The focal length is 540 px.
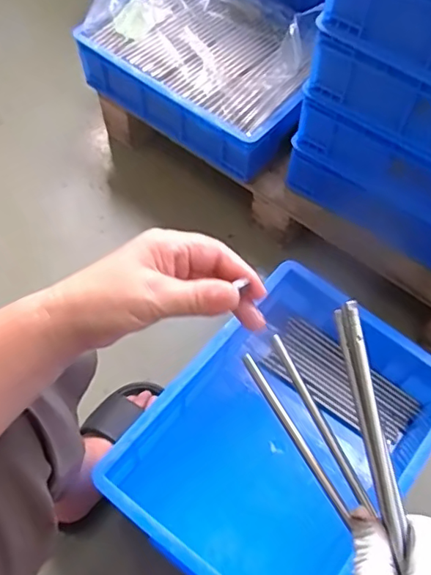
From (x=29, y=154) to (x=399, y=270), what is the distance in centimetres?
80.6

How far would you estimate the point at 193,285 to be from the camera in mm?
357

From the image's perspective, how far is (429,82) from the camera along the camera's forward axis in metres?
0.69

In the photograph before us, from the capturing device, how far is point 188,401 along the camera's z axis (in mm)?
796

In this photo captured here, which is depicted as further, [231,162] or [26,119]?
[26,119]

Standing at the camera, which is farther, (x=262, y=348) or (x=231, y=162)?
(x=231, y=162)

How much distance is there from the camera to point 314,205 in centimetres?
100.1

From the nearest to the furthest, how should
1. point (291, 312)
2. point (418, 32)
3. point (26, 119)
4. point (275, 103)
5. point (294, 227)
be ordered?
point (418, 32)
point (291, 312)
point (275, 103)
point (294, 227)
point (26, 119)

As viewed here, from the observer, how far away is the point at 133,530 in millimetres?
832

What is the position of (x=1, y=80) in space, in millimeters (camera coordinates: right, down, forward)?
(-491, -473, 1279)

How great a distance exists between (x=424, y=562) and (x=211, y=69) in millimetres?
881

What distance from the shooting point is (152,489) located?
72.5cm

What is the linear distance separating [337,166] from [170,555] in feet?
2.07

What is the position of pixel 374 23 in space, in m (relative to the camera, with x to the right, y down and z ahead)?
(0.193, -0.319, 0.674)

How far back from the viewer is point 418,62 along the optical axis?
67.9cm

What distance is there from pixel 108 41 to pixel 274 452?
786 millimetres

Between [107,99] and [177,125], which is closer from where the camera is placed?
[177,125]

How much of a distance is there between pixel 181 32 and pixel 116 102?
0.19 meters

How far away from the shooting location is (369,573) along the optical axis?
1.019 ft

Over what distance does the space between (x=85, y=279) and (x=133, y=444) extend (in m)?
0.37

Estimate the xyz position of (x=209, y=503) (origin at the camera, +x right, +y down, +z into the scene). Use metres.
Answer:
(-0.008, 0.291, 0.721)

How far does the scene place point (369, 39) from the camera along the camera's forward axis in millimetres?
694

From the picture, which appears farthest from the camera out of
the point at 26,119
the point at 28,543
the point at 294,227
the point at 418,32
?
the point at 26,119
